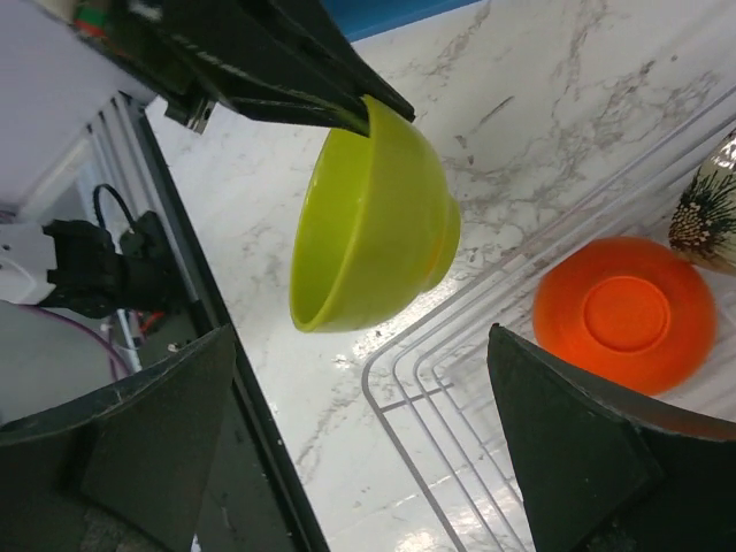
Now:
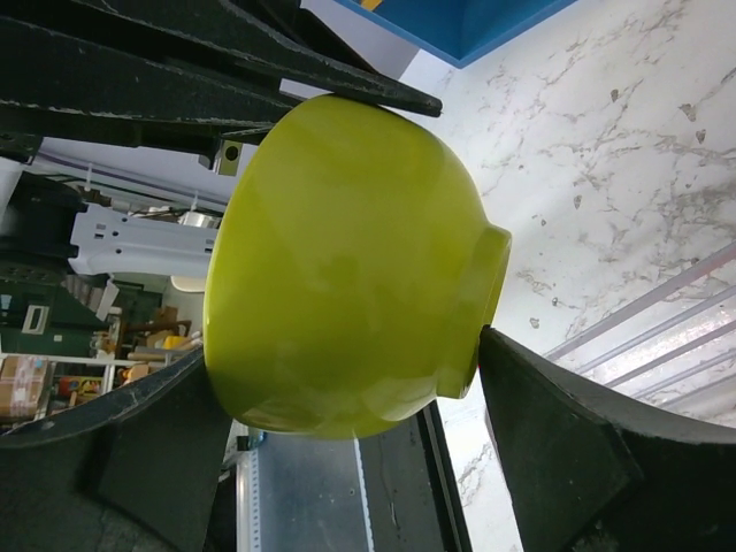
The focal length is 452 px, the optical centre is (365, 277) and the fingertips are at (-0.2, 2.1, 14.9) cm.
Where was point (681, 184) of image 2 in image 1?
[461, 194]
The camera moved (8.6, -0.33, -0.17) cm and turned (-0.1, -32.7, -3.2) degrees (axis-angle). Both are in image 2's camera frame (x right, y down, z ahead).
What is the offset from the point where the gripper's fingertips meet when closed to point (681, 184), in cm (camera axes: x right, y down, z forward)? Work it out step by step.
Same point in image 1: (461, 194)
Lens distortion: small
Without the rotation = (461, 194) rotated by (0.1, 32.7, 3.2) degrees = (820, 178)
Parallax in x = 820 - 681 = 139 px
Pixels from centre = 820 - 365 = 455 px
Depth = (focal length × move right - pixels from centre × move ahead) / parallax = (452 × 8.6 - 455 × (-0.17)) / 139 = (3887.2 - (-77.35)) / 139 = 3964.55 / 139 = 28.5 cm
Right of the camera ≈ 20.2 cm
Down from the camera ≈ -5.9 cm
From the fingertips = (right, down, depth) - fingertips = (20.2, -5.9, 28.5) - (-0.2, 2.1, 14.9) = (20.4, -8.0, 13.6) cm
Would the fingertips close on that exact spot? no
